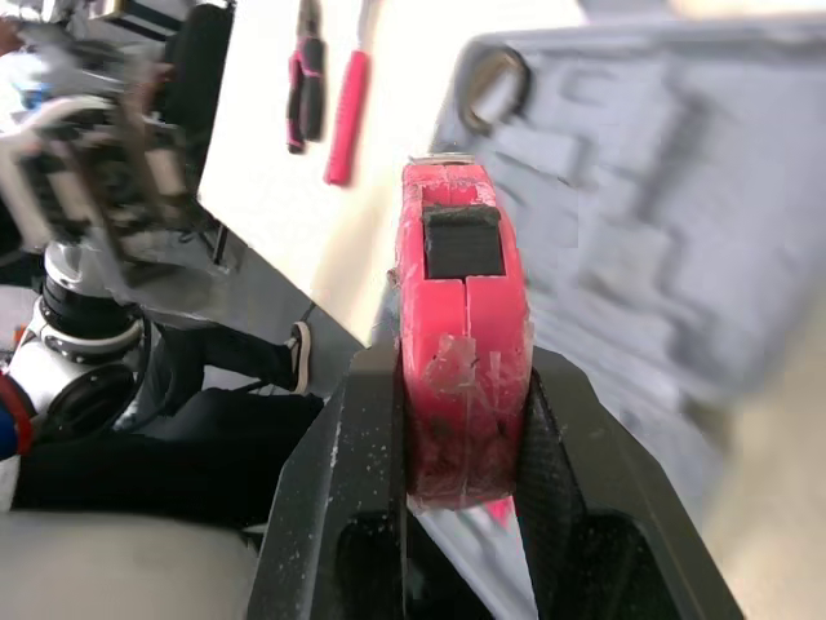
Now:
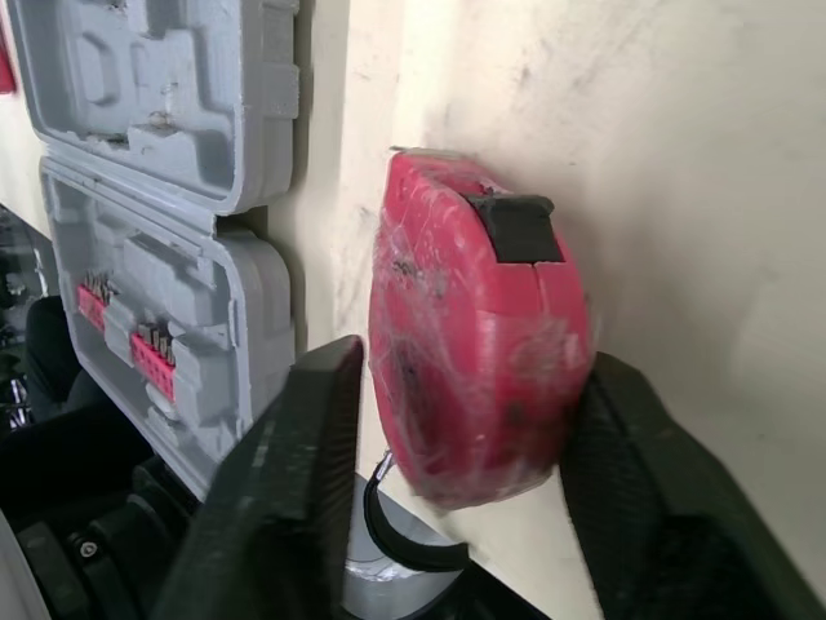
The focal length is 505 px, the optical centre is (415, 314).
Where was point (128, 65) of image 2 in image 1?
[546, 217]
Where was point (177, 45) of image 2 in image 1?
[638, 228]
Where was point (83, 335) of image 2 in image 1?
hidden
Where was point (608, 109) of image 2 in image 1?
out of view
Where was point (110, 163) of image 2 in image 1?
hidden
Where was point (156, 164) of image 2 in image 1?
[574, 308]
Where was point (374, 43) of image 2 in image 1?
out of view
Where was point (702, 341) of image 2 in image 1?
out of view
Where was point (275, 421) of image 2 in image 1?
on the gripper
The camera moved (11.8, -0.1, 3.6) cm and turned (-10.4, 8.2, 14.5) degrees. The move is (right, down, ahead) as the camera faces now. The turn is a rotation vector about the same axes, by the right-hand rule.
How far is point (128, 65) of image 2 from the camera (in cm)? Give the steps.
Same point in image 1: (546, 217)
Lens distortion: small
Without the rotation = (546, 217) rotated by (10.4, -8.2, -14.5) degrees = (436, 99)
Parallax in x = 436 - 128 = 308 px
Pixels from centre = 436 - 415 = 21 px
Depth = (focal length * move right - pixels from centre * move ahead) / parallax = (505 * 11.8 - 21 * 3.6) / 308 = (5959 - 75.6) / 308 = 5883.4 / 308 = 19.1 cm
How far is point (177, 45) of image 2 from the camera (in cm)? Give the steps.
Same point in image 1: (638, 228)
Lens distortion: small
Without the rotation = (638, 228) rotated by (10.4, -8.2, -14.5) degrees = (527, 91)
Parallax in x = 527 - 177 = 350 px
Pixels from centre = 527 - 415 = 112 px
Depth = (focal length * move right - pixels from centre * move ahead) / parallax = (505 * 11.8 - 112 * 3.6) / 350 = (5959 - 403.2) / 350 = 5555.8 / 350 = 15.9 cm
